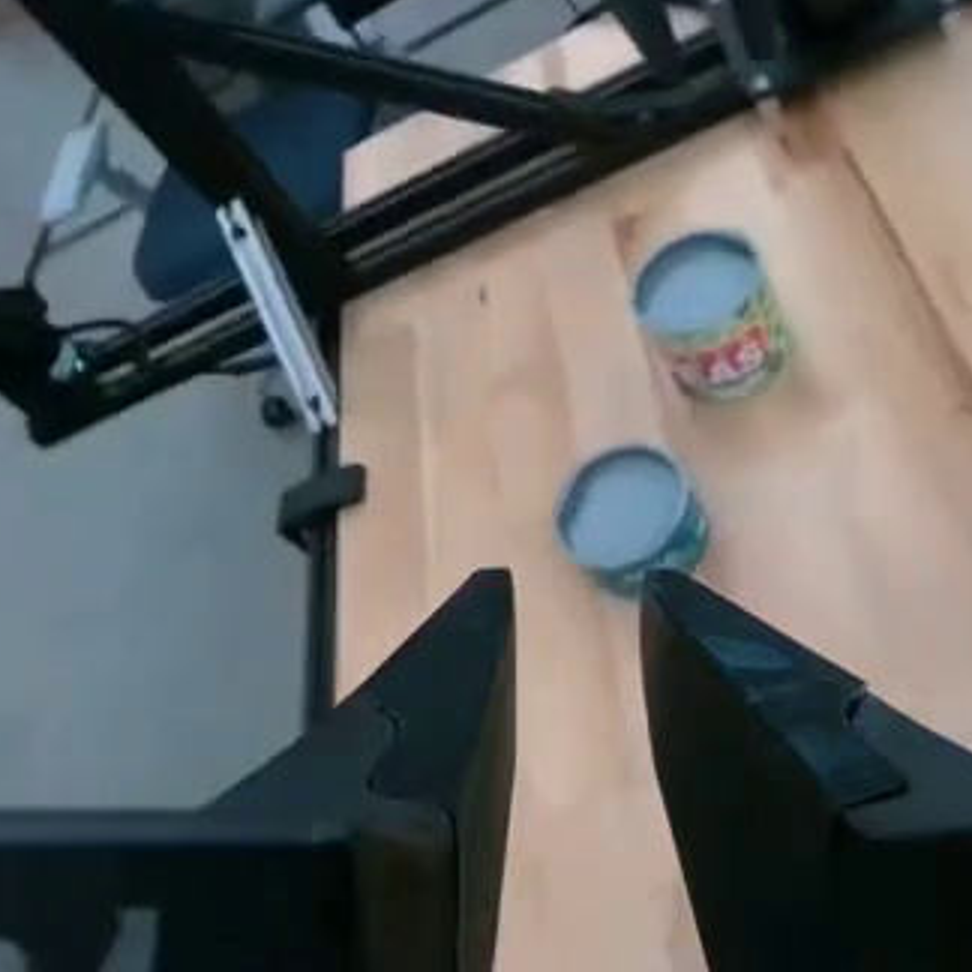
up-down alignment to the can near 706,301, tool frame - 4.2 cm down
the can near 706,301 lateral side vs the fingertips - Right
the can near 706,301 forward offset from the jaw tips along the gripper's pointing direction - 34.5 cm
